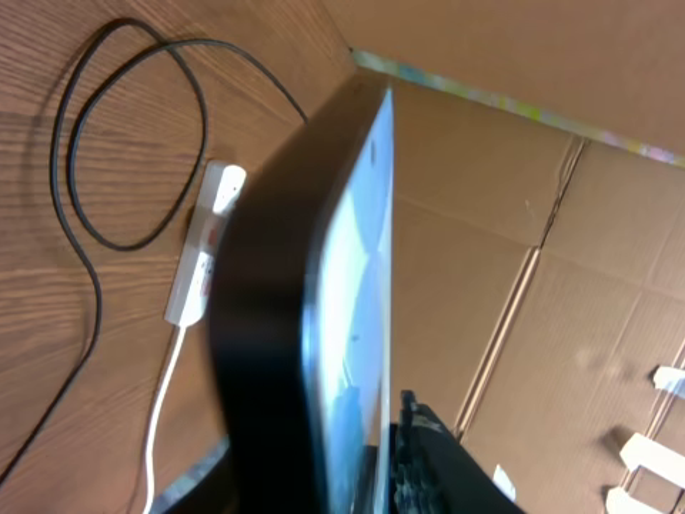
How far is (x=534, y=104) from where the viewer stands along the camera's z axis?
76.4cm

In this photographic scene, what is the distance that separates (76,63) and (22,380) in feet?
0.86

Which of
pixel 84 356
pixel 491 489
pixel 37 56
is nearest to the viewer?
pixel 491 489

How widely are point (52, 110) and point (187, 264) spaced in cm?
25.4

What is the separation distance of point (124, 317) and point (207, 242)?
119mm

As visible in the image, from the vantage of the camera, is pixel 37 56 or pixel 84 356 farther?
pixel 84 356

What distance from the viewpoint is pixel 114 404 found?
0.54m

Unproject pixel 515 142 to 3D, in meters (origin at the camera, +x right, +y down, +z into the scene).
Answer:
(0.311, -0.205, 0.820)

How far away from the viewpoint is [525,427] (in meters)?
0.83

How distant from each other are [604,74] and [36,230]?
651mm

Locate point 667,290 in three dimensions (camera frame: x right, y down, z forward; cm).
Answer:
(54.9, 5.7, 76.3)

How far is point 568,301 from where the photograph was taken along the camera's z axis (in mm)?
806

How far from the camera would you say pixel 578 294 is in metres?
0.80

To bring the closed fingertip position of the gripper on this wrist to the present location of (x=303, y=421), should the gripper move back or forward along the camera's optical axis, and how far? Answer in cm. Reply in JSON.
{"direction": "back", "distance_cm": 4.5}

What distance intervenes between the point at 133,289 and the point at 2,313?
14.6 centimetres

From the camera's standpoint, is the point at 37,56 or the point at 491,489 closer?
the point at 491,489

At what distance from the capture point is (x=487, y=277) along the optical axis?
84.2 centimetres

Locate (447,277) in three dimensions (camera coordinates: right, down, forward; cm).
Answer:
(19.6, 3.9, 86.2)

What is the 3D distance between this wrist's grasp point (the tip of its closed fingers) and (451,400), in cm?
83.3

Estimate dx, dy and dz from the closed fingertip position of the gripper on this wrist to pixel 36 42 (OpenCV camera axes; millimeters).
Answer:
(-199, -173, 207)

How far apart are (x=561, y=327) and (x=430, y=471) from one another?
841 millimetres

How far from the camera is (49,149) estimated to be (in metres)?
0.34

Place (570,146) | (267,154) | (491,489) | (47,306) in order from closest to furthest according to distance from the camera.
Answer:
(491,489), (47,306), (267,154), (570,146)

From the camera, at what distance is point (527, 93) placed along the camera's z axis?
0.73 meters

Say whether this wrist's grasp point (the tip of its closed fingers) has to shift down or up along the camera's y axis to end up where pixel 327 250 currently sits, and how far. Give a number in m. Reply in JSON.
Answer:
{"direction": "up", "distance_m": 0.035}

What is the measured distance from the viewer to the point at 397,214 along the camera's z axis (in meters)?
0.89

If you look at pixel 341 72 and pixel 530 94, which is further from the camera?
pixel 341 72
